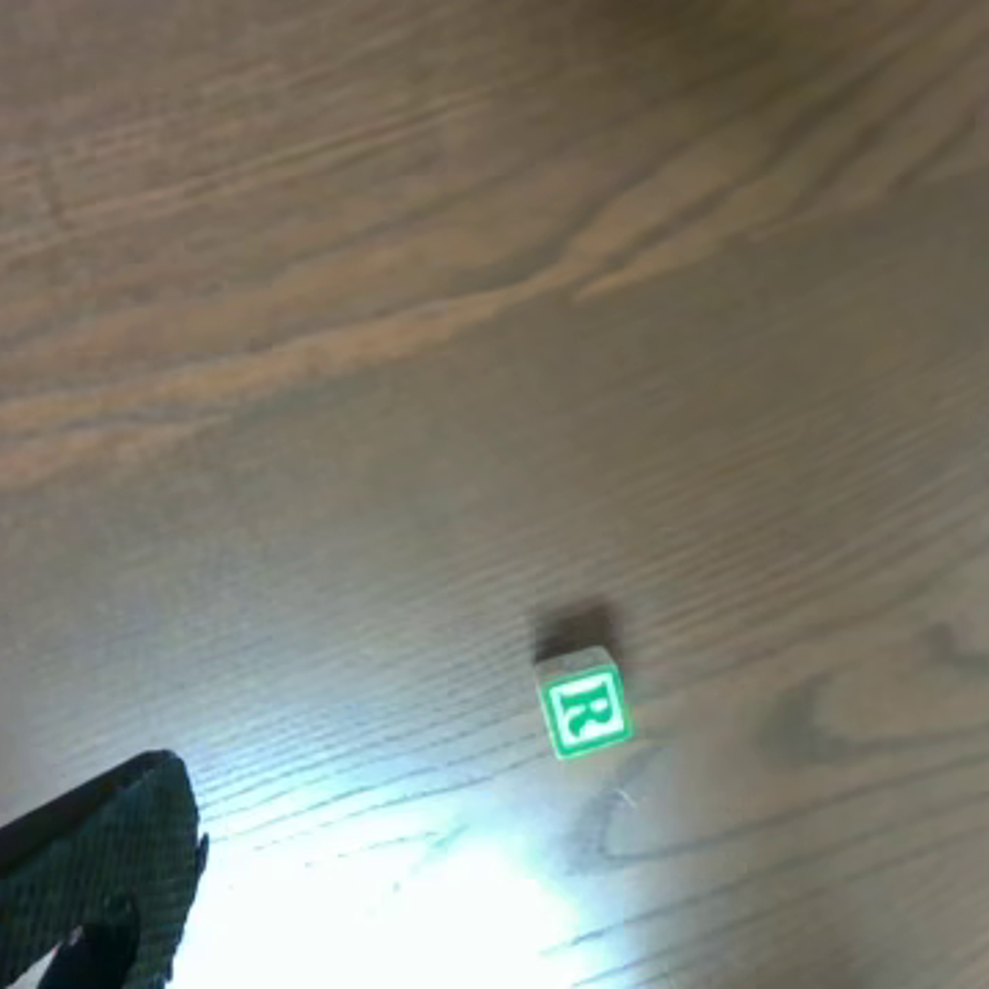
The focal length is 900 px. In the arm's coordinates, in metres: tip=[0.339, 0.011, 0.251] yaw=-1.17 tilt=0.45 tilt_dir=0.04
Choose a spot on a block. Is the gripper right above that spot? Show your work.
Block: pixel (589, 723)
Where the gripper would land: (507, 574)
Gap right in the image ≈ 0.029 m
Gap up in the image ≈ -0.054 m
Image right, in the arm's axes = (cos(yaw), sin(yaw)) = (cos(-1.17), sin(-1.17)) = (0.390, -0.921)
Image up, in the arm's axes = (-sin(yaw), cos(yaw)) = (0.921, 0.390)
Move = gap right × image right + gap up × image up = 0.029 × (0.390, -0.921) + (-0.054) × (0.921, 0.390) = (-0.038, -0.048) m
New position = tip + move = (0.339, 0.011) + (-0.038, -0.048) = (0.301, -0.037) m
Distance to move = √((-0.038)² + (-0.048)²) = 0.061 m
Lined up (within 0.02 m)? 0.061 ≥ 0.02, so no
